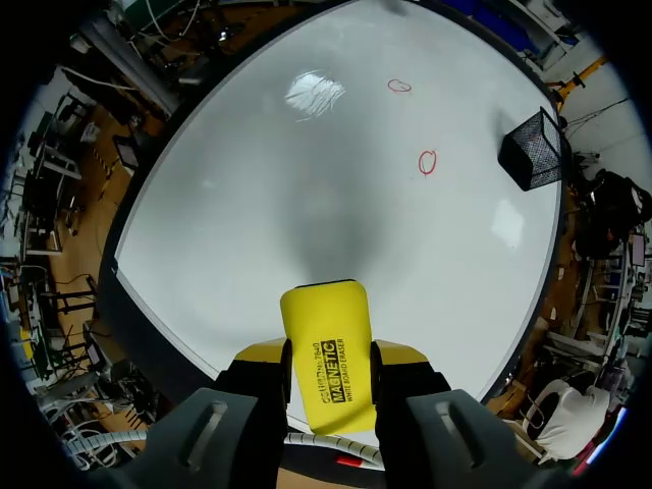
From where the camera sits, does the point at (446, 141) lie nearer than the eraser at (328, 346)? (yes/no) No
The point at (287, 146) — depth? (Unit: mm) 215 mm
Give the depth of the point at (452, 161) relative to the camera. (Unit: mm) 216 mm
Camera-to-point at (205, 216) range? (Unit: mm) 211 mm
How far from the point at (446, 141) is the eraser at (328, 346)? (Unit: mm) 264 mm
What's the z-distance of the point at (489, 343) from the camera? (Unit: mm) 207 mm
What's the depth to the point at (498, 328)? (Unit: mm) 208 mm
